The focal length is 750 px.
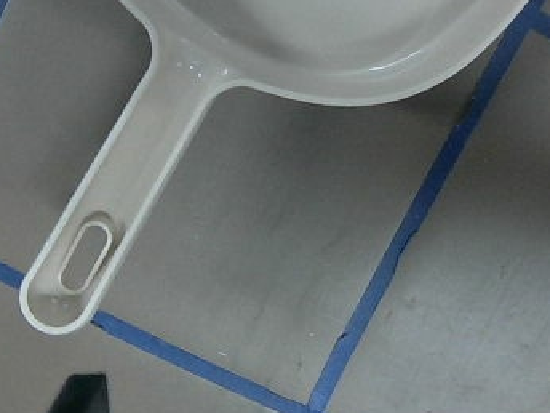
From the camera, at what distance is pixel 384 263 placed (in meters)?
0.393

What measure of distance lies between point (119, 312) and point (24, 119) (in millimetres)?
113

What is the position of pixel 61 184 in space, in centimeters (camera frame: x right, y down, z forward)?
(-11.1, -1.1, 39.1)

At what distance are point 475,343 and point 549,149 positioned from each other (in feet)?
0.358

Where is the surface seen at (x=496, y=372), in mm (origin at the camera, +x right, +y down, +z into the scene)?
(119, 89, 403)

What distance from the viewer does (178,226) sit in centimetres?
39.2

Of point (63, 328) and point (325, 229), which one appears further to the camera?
point (325, 229)

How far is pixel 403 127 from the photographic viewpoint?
1.247 feet

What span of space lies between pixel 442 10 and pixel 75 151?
198 mm

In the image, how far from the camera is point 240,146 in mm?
384

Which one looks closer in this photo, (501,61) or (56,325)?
(56,325)

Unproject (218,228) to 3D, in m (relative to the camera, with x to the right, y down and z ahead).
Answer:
(-0.030, 0.011, 0.392)

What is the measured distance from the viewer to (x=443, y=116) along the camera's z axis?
0.379 metres

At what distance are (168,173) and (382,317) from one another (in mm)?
154

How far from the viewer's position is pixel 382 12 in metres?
0.366

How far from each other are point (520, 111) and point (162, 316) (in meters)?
0.215

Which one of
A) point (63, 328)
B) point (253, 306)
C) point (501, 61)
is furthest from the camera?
point (253, 306)

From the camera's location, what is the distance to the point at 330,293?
0.397m

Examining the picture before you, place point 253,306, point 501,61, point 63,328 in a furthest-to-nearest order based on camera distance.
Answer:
point 253,306
point 501,61
point 63,328

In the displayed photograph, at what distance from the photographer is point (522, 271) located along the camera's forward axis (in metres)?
0.392

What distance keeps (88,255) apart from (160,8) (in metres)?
0.120

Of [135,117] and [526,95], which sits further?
[526,95]

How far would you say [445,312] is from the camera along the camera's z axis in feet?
1.303
